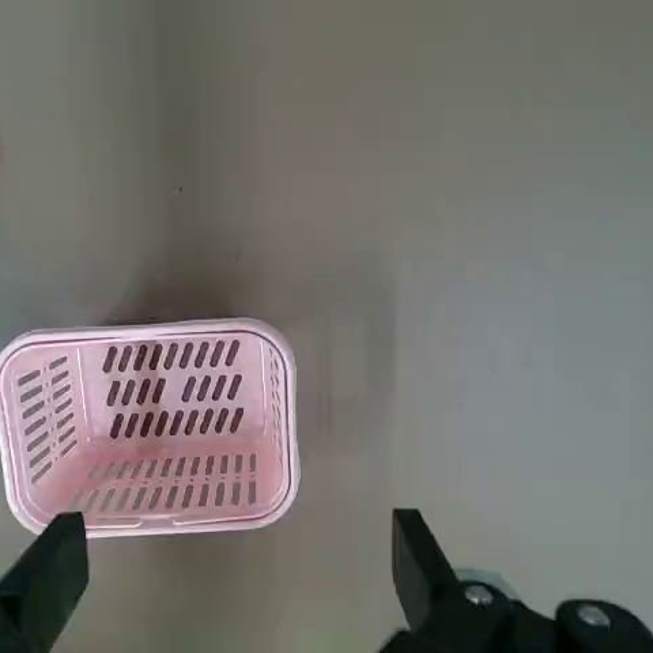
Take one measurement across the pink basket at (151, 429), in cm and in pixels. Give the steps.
Actual size ≈ 19.2 cm
Edges: (140, 327), (151, 533)
Size in the image = sqrt((151 - 140)^2 + (533 - 327)^2) = 206 px
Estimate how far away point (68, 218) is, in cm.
59.8
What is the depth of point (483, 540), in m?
0.661
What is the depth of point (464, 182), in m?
0.593
